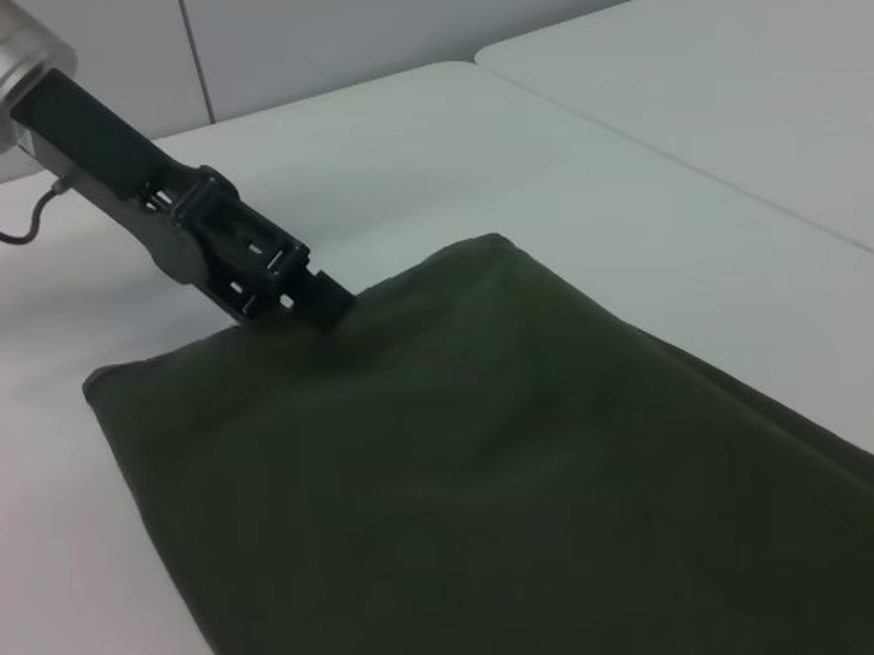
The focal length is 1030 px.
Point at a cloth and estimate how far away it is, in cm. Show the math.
Pixel: (488, 468)
Opposite edges: (111, 445), (849, 445)
Size in pixels = 849 - 111 = 738 px
Real size: about 28.9 cm
Depth = focal length * real size / size in pixels = 1030 * 28.9 / 738 = 40.3 cm
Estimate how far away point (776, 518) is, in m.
0.349
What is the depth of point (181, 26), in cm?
72.7
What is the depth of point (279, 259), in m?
0.464
